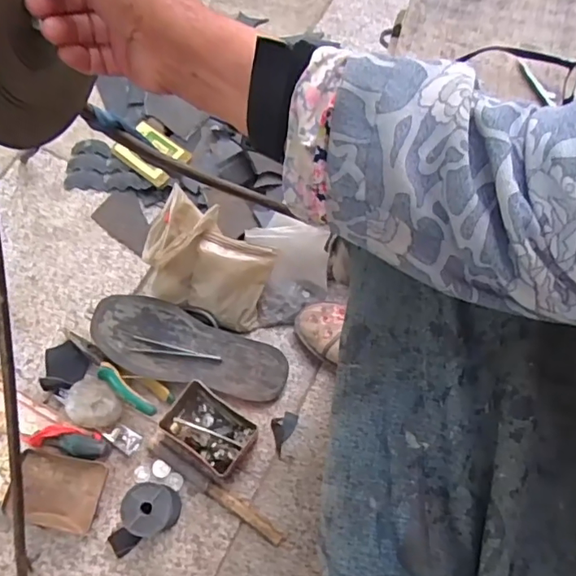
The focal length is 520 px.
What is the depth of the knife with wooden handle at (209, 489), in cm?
70.4
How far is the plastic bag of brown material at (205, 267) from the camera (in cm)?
74.1
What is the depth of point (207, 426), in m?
0.692
